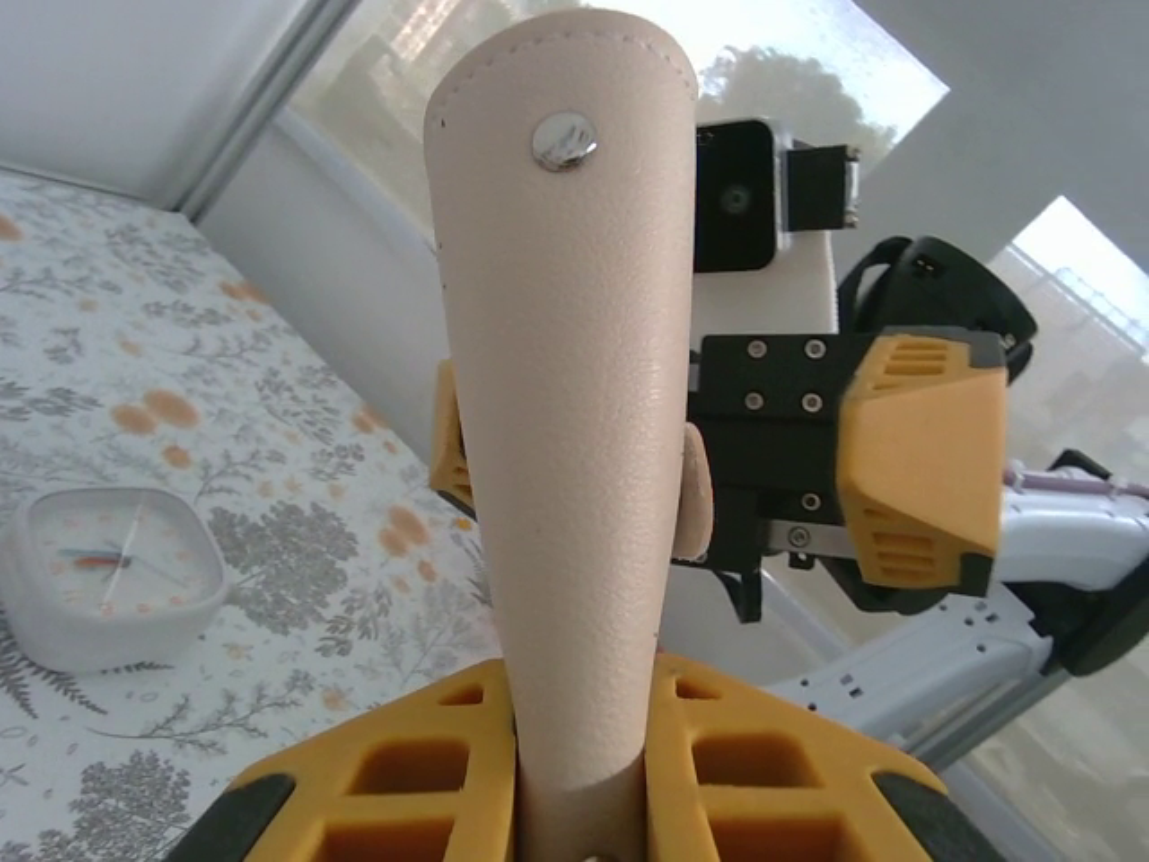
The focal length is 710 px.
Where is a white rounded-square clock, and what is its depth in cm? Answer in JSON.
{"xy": [114, 575], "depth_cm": 34.6}
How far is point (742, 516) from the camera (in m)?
0.201
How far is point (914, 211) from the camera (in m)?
0.741
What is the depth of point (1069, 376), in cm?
74.3
